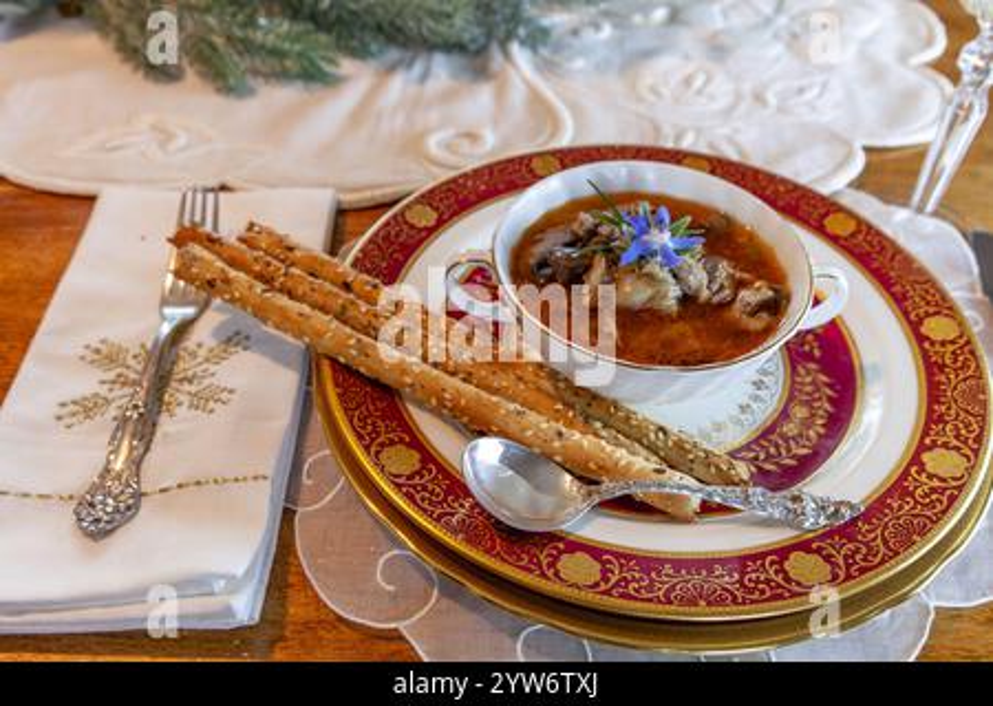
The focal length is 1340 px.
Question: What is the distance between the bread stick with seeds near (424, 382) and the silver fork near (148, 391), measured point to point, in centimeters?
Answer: The distance is about 12.2 centimeters.

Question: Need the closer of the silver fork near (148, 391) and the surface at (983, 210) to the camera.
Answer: the silver fork near (148, 391)

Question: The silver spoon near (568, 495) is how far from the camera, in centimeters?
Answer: About 50.9 centimeters.

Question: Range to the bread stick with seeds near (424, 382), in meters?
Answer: About 0.533 meters from the camera.

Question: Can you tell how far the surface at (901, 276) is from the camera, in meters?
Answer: 0.608 meters.

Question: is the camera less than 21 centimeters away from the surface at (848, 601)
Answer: No

